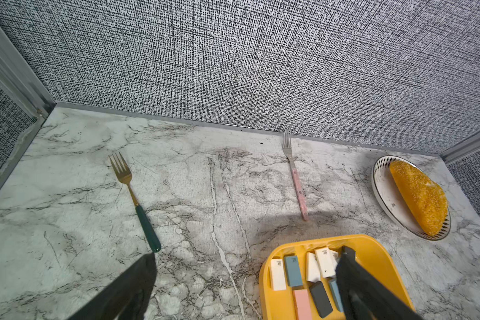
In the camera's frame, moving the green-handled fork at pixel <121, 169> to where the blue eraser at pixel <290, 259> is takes 31.3 cm right, 14.5 cm down and 3.0 cm back.
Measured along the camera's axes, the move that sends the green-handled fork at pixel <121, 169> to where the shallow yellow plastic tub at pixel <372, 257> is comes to 46.8 cm right, 15.0 cm down and 1.3 cm back.
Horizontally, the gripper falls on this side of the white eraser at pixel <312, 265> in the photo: left
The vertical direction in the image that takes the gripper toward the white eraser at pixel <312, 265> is down.
